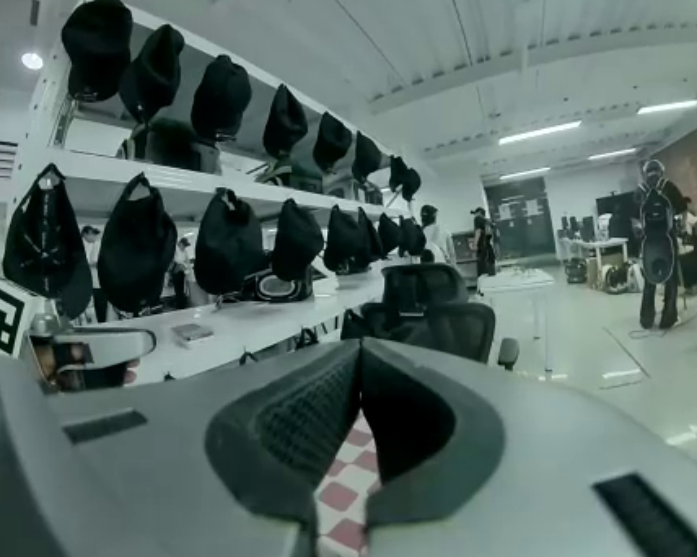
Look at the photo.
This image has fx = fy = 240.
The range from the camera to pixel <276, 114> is 2.1 feet.
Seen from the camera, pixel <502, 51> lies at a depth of 4.6 feet.
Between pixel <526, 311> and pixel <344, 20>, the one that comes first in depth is pixel <344, 20>.
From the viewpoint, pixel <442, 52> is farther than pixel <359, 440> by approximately 2.6 feet.
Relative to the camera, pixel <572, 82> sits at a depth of 5.4 feet.
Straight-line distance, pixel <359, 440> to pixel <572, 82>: 12.8 feet.
